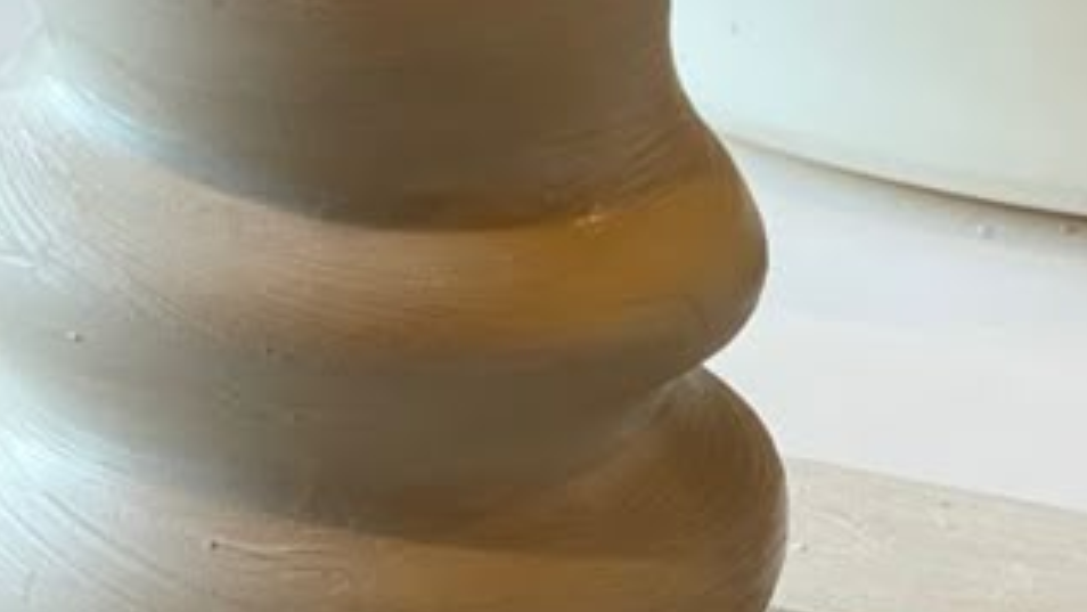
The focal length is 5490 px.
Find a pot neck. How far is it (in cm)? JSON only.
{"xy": [367, 49], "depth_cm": 70.5}
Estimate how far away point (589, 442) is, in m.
0.746
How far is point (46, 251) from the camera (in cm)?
72.6
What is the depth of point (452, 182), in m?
0.722
